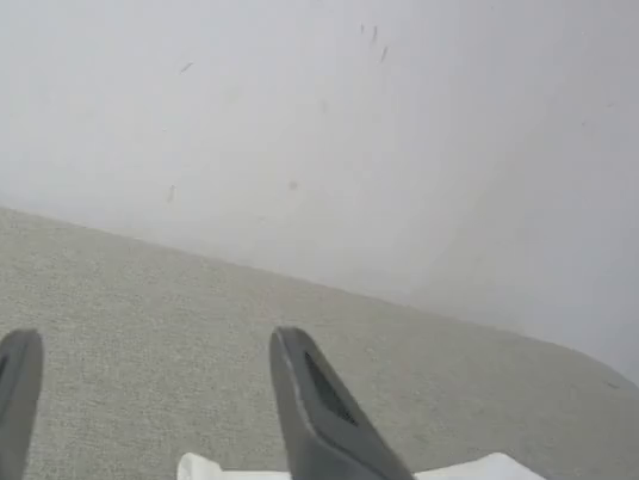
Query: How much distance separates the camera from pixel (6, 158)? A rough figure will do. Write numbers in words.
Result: Twenty-one inches.
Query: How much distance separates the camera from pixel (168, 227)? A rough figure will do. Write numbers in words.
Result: Twenty-five inches.
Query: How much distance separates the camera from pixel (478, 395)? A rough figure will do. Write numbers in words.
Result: Nineteen inches.
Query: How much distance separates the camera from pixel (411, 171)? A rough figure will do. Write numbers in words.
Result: Twenty-seven inches.
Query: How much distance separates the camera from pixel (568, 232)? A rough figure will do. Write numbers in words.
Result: Thirty-two inches.
